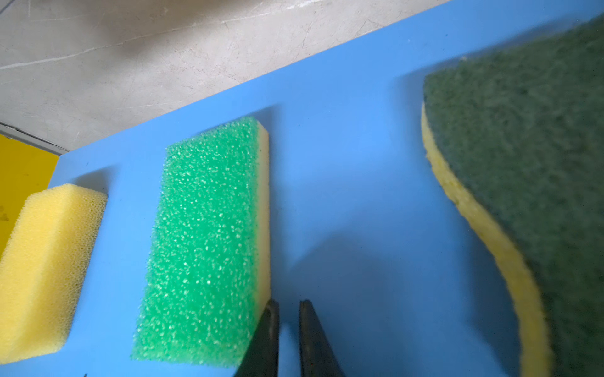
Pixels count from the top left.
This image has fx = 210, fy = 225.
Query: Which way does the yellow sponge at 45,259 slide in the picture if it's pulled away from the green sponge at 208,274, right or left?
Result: Left
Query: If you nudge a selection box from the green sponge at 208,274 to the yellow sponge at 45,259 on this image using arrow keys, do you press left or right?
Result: Left
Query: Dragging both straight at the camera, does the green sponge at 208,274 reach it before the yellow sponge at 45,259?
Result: Yes
